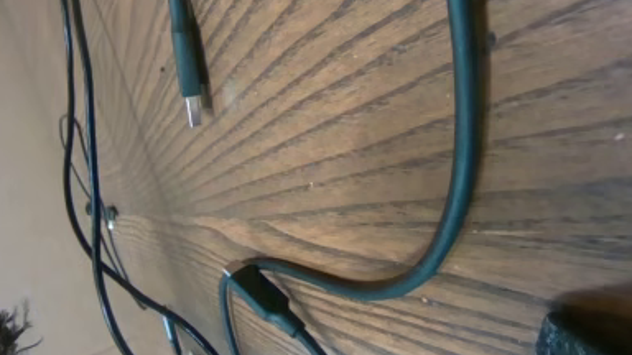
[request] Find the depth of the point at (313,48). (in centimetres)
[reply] 13.2 centimetres.
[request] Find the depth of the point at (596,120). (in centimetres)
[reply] 8.0 centimetres.
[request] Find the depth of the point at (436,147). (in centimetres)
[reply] 10.9 centimetres.
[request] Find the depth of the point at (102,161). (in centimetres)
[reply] 47.7 centimetres.
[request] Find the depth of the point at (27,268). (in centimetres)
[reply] 88.7 centimetres.
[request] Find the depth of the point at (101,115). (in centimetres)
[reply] 40.7 centimetres.
